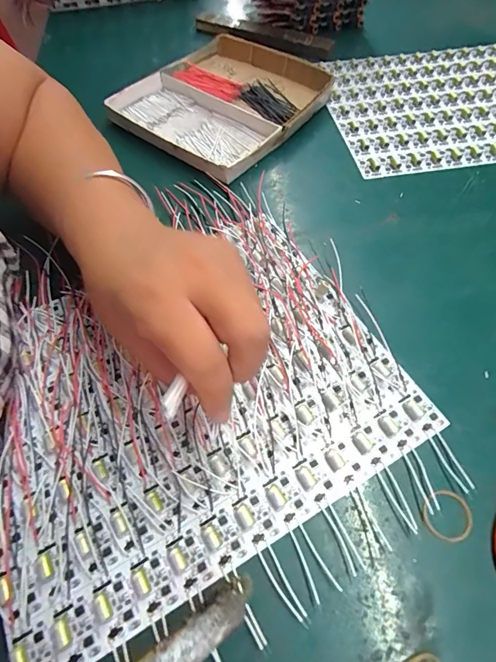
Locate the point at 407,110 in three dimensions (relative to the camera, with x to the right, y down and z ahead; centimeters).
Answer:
(18.5, -25.7, 45.8)

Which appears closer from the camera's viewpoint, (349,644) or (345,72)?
(349,644)

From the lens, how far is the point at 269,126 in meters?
0.427

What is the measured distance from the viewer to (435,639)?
0.687 ft

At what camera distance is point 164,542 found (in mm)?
235

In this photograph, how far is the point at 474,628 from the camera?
21.2 centimetres

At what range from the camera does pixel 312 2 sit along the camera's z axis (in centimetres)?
52.8

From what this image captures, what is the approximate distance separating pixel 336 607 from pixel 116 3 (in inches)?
32.73

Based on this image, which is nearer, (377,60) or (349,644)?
(349,644)

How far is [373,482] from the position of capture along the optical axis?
25.2 cm

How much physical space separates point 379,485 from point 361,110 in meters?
0.415

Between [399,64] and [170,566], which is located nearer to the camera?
[170,566]

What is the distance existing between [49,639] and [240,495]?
12.5cm

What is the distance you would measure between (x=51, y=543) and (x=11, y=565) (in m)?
0.023

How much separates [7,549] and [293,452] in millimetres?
181

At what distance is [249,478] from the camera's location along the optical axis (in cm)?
25.3

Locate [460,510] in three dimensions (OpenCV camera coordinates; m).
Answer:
(0.131, 0.110, 0.241)

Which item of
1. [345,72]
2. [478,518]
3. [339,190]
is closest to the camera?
[478,518]

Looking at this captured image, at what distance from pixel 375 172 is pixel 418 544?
1.109 ft

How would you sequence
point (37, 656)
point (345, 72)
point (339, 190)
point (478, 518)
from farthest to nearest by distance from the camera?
point (345, 72)
point (339, 190)
point (478, 518)
point (37, 656)

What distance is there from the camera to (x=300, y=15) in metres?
0.537

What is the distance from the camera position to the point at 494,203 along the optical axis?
0.381 m

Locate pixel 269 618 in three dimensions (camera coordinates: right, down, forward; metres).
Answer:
(0.012, 0.158, 0.217)
